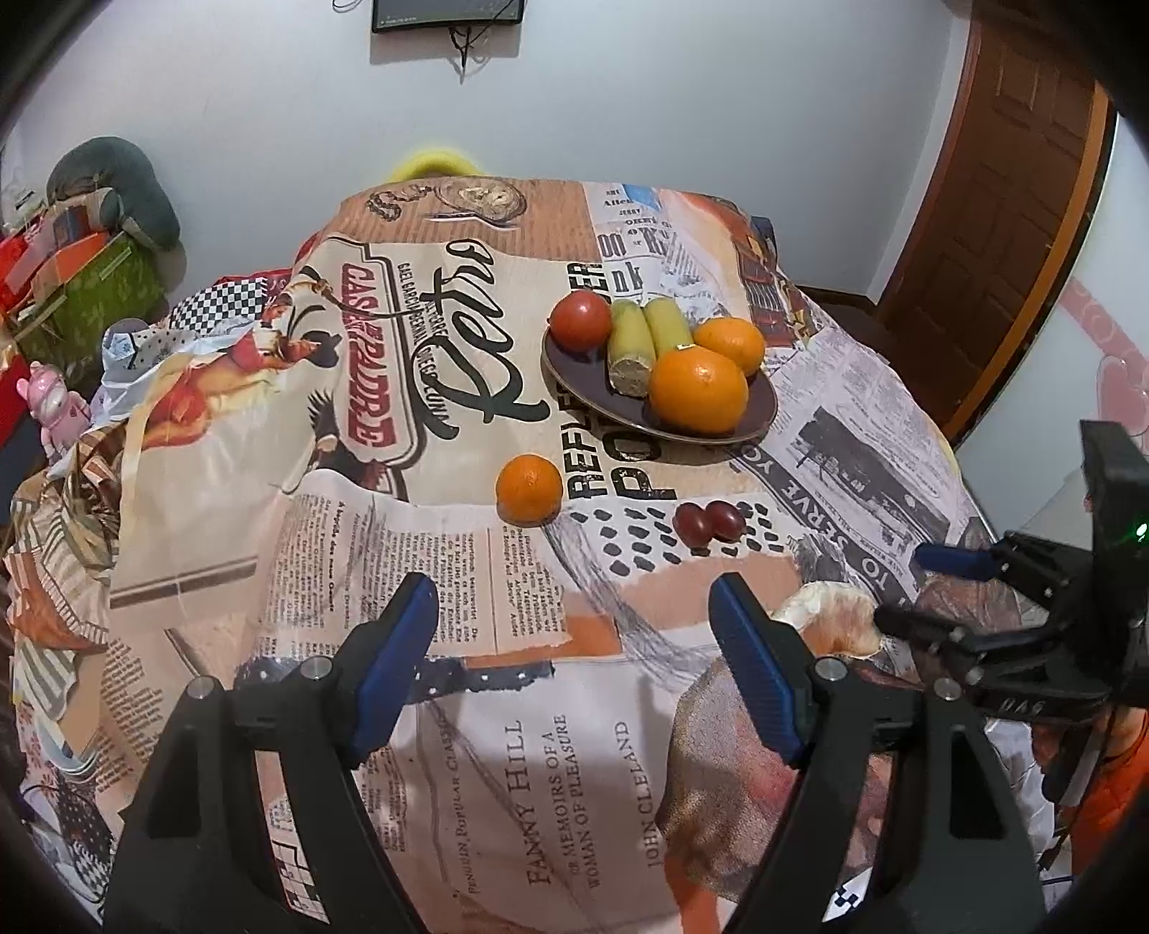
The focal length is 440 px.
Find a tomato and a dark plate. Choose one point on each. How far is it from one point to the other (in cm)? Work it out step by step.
Tomato: at (580, 319), depth ≈ 31.7 cm
Dark plate: at (584, 374), depth ≈ 32.4 cm
Difference across the image ≈ 4.1 cm
Depth difference = 32.4 - 31.7 = 0.7 cm
Total distance = √(difference across the image² + depth difference²) = √(4.1² + 0.7²) = 4.2 cm
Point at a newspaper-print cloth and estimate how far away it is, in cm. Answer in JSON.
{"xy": [572, 770], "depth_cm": 14.3}
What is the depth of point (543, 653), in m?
0.19
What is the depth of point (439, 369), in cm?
31.3
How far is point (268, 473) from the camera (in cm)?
23.5
